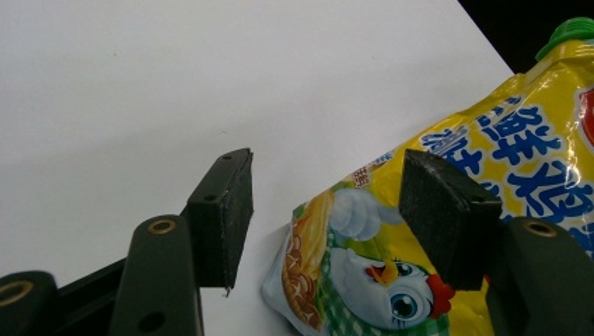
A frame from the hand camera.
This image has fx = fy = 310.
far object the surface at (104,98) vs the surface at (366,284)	the surface at (104,98)
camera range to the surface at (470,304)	4.4 in
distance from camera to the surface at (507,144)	4.6 in
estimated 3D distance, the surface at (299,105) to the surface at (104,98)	5.6 in
